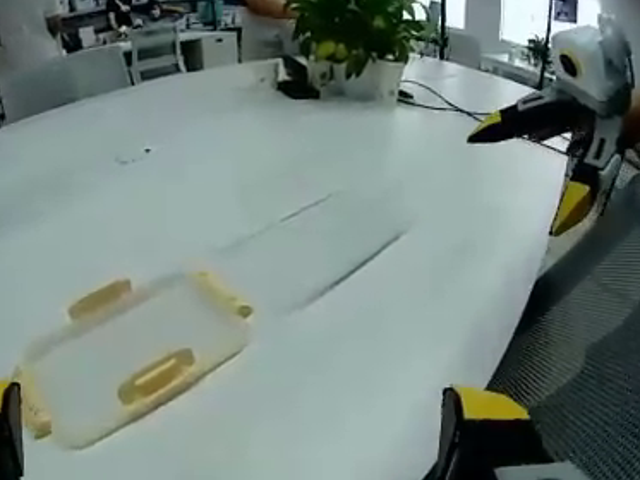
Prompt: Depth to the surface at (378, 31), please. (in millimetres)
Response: 750 millimetres

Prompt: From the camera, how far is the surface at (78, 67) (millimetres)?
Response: 865 millimetres

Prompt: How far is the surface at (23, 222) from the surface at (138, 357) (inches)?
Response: 11.7 inches

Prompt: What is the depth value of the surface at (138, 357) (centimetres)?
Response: 24.2 centimetres

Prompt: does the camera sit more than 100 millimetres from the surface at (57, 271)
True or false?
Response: True

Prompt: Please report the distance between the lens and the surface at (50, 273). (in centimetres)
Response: 29.6 centimetres

